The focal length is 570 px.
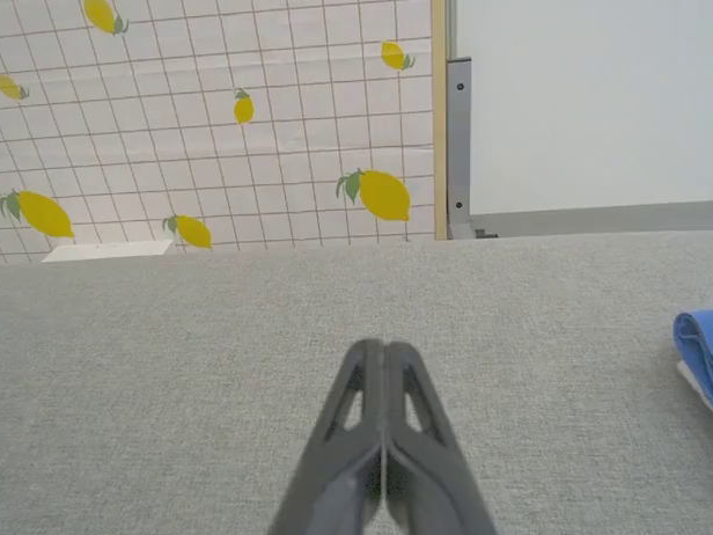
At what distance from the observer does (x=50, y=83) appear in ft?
2.874

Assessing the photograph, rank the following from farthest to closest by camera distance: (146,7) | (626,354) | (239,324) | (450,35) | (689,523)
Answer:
(450,35)
(146,7)
(239,324)
(626,354)
(689,523)

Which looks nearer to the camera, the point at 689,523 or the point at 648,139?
the point at 689,523

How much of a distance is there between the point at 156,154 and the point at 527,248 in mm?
693

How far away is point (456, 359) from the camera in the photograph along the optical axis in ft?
0.970

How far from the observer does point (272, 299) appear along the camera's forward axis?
1.207 feet

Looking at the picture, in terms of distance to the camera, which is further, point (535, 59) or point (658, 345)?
point (535, 59)

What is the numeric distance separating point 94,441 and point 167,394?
0.041 meters

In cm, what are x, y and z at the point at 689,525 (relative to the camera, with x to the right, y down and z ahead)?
(12.4, 9.6, 20.3)

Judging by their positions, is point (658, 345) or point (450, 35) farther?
point (450, 35)

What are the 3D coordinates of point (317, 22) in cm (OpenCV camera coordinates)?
(-5.3, -34.0, 81.7)

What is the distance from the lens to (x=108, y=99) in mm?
882

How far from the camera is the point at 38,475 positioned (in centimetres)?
24.6

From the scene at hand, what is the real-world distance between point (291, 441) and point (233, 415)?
36 mm

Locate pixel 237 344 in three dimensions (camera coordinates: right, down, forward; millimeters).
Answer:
(-67, 44, 323)

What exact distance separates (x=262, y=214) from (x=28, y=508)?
758 millimetres

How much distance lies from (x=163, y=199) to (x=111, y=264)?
0.542 metres

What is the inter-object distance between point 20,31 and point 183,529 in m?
0.871

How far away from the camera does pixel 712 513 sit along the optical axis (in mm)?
206

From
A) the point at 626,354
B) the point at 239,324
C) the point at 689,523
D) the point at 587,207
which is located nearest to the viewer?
the point at 689,523

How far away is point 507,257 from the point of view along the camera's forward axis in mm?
402

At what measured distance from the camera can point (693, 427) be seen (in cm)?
24.3

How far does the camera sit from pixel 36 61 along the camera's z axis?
0.860 meters
